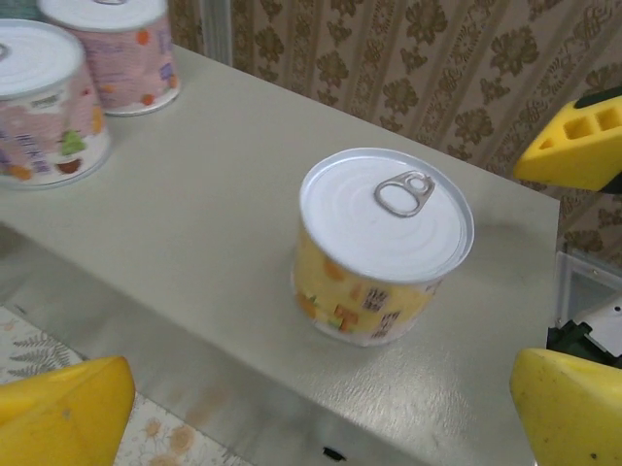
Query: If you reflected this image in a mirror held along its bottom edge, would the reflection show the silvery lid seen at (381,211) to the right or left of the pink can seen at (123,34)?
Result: right
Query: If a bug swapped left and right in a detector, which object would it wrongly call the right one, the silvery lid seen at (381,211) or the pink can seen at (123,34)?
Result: the pink can
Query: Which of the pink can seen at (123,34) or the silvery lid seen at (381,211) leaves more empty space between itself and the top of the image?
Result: the silvery lid
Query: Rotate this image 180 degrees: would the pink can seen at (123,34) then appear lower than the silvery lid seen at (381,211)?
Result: yes
